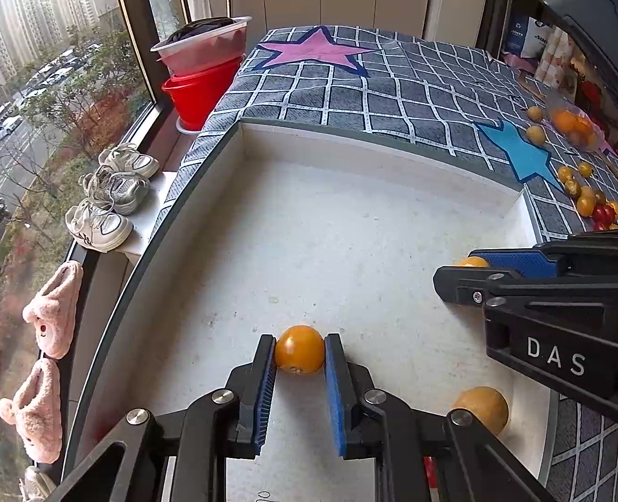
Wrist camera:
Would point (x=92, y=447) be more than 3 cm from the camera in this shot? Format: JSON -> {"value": true}
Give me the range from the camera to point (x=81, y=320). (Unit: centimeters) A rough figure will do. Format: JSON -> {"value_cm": 54}
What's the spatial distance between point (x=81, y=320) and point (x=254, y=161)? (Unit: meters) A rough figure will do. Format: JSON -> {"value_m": 0.69}
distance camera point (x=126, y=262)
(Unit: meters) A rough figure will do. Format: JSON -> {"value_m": 0.76}
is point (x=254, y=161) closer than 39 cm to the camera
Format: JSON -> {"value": true}
